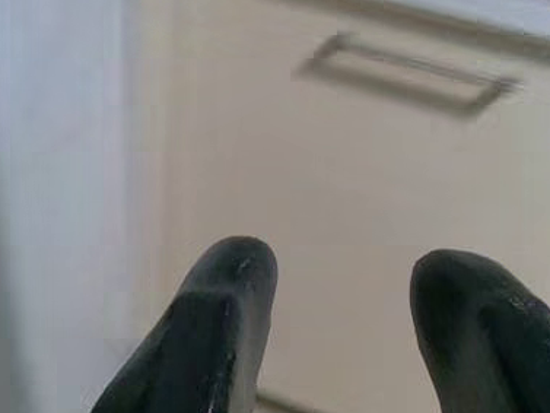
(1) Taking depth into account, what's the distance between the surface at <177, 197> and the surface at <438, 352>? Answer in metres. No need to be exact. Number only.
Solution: 0.79
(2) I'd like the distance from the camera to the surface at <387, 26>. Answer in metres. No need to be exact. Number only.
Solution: 0.65
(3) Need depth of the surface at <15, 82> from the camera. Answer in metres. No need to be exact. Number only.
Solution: 0.54
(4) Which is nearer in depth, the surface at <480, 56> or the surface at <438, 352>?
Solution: surface at <438, 352>
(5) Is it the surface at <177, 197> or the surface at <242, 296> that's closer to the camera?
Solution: surface at <242, 296>
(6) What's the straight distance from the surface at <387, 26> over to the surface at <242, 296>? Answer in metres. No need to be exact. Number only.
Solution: 0.62
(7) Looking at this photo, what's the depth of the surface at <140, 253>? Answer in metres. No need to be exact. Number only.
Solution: 0.92
